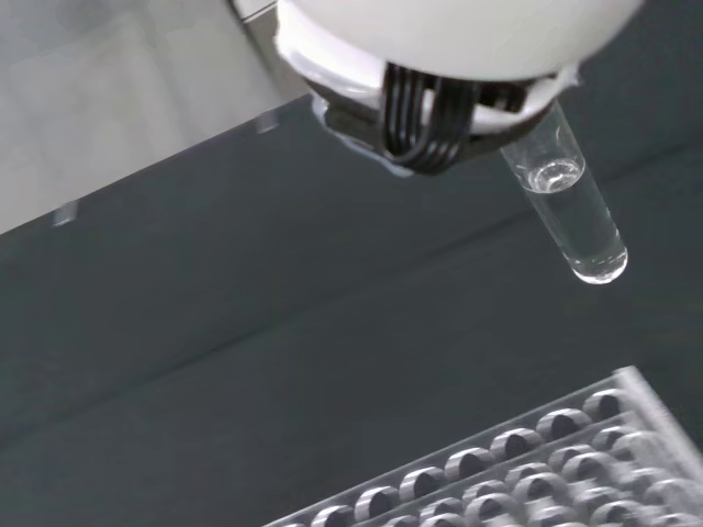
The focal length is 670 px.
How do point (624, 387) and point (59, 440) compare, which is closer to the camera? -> point (624, 387)
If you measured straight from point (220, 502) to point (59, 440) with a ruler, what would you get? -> about 16.6 centimeters
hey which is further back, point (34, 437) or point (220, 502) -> point (34, 437)
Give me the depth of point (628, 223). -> about 48.1 centimeters
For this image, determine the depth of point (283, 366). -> about 49.6 centimeters
